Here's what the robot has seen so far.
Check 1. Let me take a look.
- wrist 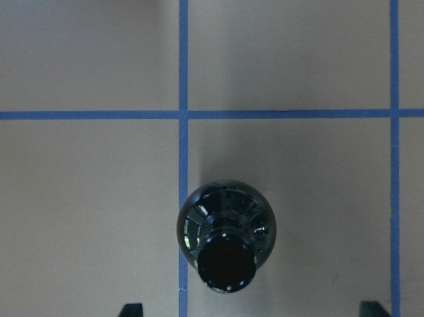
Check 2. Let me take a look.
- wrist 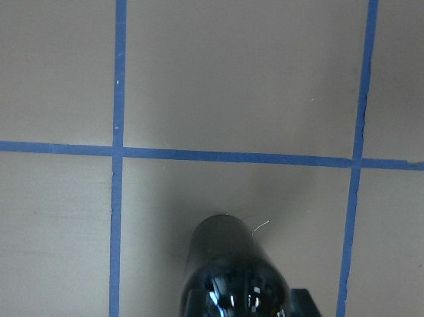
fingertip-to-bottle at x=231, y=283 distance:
3.4 centimeters.
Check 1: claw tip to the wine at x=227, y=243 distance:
3.4 centimeters.
